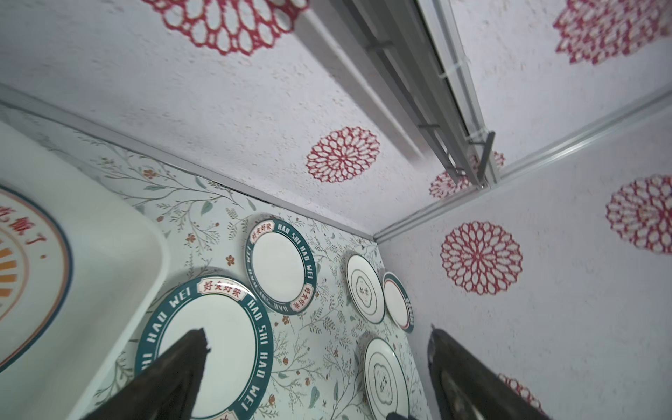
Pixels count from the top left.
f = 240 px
What distance is the point at <546, 46> from the camera at?
A. 209 millimetres
B. 395 millimetres
=> B. 395 millimetres
Work out how far the point at <555, 256> is from the point at <390, 214>.
A. 200 millimetres
B. 91 millimetres
C. 958 millimetres
D. 437 millimetres
=> D. 437 millimetres
Determine whether the point at <593, 215> is located at a distance greater than 460 millimetres from the camera.
A. No
B. Yes
=> B. Yes
I'd like the distance from the camera to the point at <175, 174>.
A. 782 millimetres
B. 389 millimetres
=> B. 389 millimetres
So how far away from us is the point at <496, 363> in this picture?
A. 1305 millimetres
B. 636 millimetres
=> B. 636 millimetres
I'd like the distance from the camera to the point at <555, 256>.
A. 194 millimetres
B. 109 millimetres
C. 344 millimetres
D. 612 millimetres
=> D. 612 millimetres
Depth ordering question: the point at <426, 41> in front of the point at <390, 214> relative to the camera?
A. Yes
B. No
=> A. Yes
Between the point at <546, 46> and the point at <593, 215>, what's the distance?
A. 1506 millimetres
B. 822 millimetres
C. 245 millimetres
D. 449 millimetres
=> D. 449 millimetres
